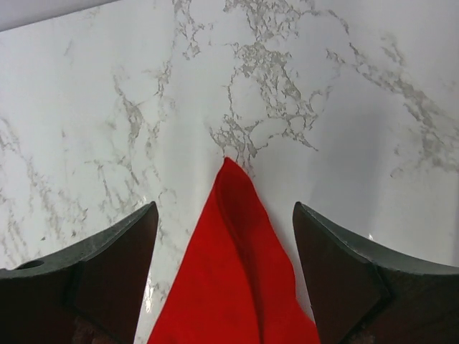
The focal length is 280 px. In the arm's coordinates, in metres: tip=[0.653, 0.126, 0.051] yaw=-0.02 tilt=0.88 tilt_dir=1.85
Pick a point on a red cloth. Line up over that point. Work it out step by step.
Red cloth: pixel (232, 297)
Where the gripper would land: (240, 203)
Error right in the picture ≈ -0.007 m
Error up in the picture ≈ -0.062 m
Picture right, in the arm's axes = (cos(yaw), sin(yaw)) = (cos(-0.02), sin(-0.02)) = (1.000, -0.020)
Picture up, in the arm's axes = (-sin(yaw), cos(yaw)) = (0.020, 1.000)
Move = error right × picture right + error up × picture up = -0.007 × (1.000, -0.020) + (-0.062) × (0.020, 1.000) = (-0.008, -0.062) m
Target = tip + move = (0.653, 0.126) + (-0.008, -0.062) = (0.645, 0.064) m
Distance to move = √((-0.008)² + (-0.062)²) = 0.063 m
Lined up before moving (within 0.02 m)? 0.063 ≥ 0.02, so no
